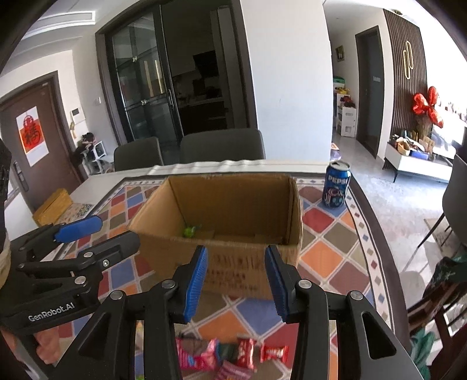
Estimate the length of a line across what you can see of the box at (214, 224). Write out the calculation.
Actual size ≈ 19.7 cm
Edge pixels: (212, 174), (218, 293)
Apparent size = √((218 - 212)² + (293 - 174)²) = 119 px
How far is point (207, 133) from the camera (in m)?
0.710
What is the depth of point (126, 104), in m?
1.456
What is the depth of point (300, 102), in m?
1.098
